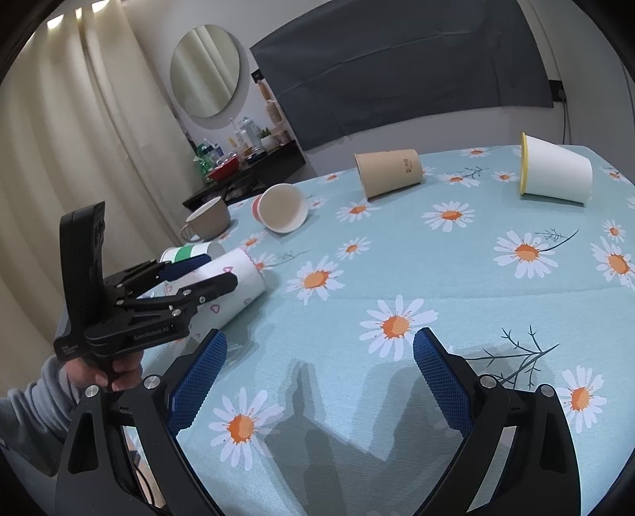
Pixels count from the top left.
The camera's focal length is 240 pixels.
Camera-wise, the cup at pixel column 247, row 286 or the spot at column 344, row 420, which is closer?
the spot at column 344, row 420
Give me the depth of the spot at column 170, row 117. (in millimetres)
1086 mm
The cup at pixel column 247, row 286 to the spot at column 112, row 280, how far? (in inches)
5.6 in
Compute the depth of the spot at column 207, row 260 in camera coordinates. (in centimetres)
24.4 cm
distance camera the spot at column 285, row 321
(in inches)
8.3 in
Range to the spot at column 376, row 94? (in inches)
29.7 in
